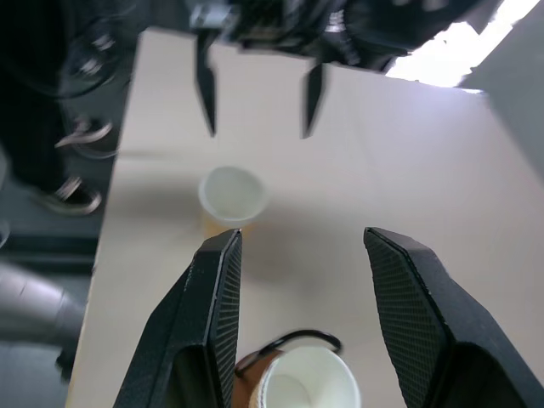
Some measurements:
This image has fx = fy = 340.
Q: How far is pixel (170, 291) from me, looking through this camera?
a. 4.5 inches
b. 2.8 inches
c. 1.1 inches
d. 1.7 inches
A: b.
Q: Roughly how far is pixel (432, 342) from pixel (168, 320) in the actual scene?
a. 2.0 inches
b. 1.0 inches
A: a.
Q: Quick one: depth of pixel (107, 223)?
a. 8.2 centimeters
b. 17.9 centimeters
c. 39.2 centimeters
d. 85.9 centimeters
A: c.
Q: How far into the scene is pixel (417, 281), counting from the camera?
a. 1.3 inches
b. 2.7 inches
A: b.
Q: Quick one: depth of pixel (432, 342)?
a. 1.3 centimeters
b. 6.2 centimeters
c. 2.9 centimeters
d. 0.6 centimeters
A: b.
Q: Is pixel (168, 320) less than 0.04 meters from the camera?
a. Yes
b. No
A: b.
